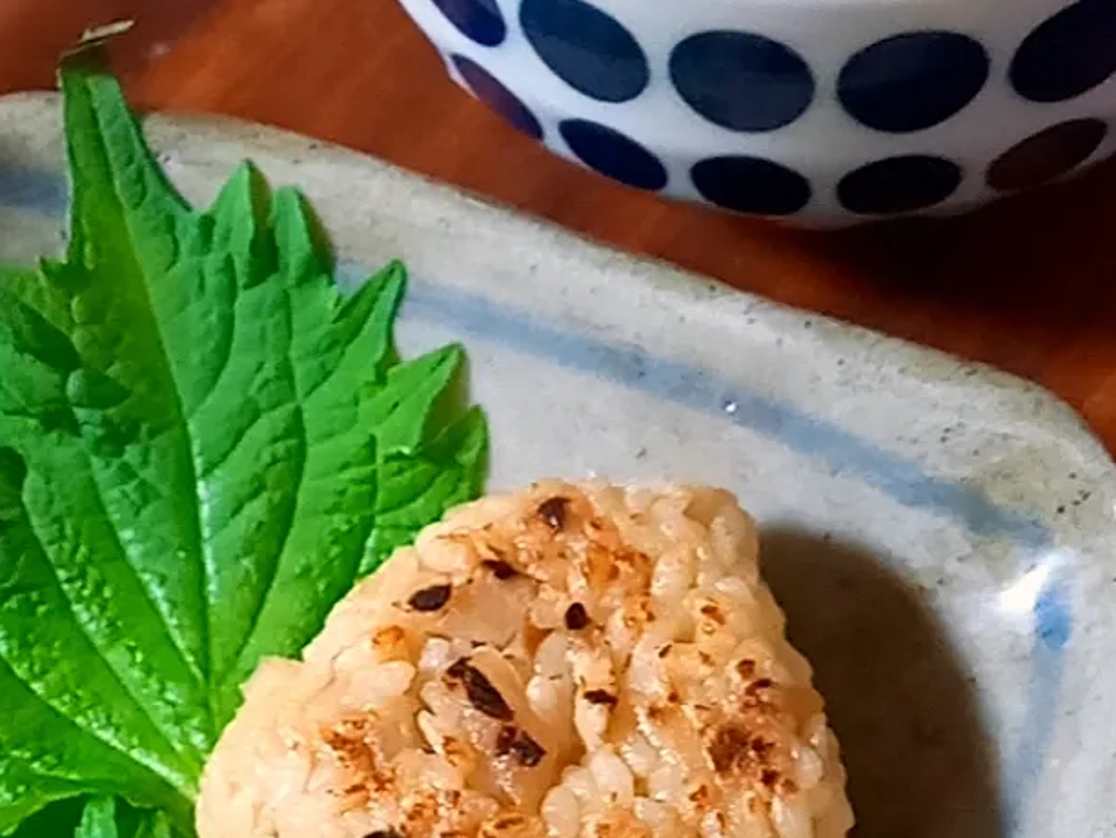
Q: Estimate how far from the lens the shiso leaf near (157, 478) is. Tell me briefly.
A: The camera is separated from the shiso leaf near (157, 478) by 39.7 centimetres.
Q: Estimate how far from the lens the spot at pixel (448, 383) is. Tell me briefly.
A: The camera is separated from the spot at pixel (448, 383) by 39.2 centimetres.
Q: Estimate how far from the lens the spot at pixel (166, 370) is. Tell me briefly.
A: The camera is separated from the spot at pixel (166, 370) by 39.7 centimetres.
